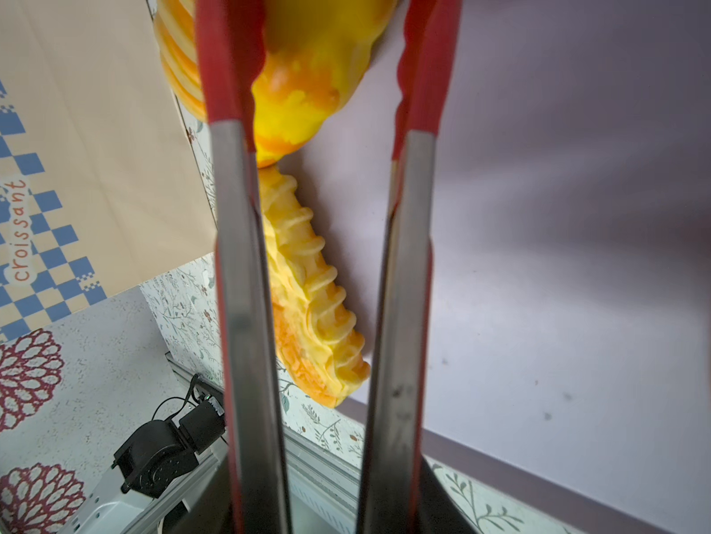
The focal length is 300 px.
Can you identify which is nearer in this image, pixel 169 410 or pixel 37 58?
pixel 37 58

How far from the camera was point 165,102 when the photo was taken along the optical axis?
228 mm

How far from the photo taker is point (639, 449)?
0.405 feet

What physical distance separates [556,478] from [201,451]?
0.488 metres

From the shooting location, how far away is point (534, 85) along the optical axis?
0.322 feet

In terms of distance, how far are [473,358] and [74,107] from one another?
293 millimetres

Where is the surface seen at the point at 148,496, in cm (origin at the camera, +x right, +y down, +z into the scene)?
(-29.5, 30.6, 40.2)

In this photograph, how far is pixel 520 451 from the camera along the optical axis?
15.7 centimetres

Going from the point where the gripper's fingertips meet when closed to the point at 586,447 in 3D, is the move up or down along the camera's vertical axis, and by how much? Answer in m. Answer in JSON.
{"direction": "down", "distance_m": 0.022}

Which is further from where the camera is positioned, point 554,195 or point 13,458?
point 13,458

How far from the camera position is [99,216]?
0.672 ft

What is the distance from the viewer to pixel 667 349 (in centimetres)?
10.7

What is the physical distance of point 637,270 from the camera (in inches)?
4.05

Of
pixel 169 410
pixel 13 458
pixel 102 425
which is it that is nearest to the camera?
pixel 13 458

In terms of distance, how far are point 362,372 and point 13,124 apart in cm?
26.2

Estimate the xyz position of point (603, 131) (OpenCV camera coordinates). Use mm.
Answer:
(72, -37, 94)

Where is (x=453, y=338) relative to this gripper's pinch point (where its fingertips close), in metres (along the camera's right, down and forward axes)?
(0.059, -0.015, 0.060)

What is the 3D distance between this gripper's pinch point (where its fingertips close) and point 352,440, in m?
0.197

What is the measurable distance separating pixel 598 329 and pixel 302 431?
0.303 meters

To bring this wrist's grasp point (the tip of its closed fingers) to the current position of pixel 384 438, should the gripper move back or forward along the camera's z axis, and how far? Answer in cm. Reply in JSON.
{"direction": "back", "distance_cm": 3.7}

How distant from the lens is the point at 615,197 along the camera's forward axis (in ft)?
0.323

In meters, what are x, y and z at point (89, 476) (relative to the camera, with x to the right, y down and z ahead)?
(-0.580, 0.427, 0.600)

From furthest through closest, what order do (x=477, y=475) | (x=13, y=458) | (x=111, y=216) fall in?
(x=13, y=458) → (x=111, y=216) → (x=477, y=475)

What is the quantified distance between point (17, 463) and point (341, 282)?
80.2 cm

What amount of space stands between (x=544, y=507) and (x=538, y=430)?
34 mm

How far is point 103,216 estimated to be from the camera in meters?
0.207

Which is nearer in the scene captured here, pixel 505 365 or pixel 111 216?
pixel 505 365
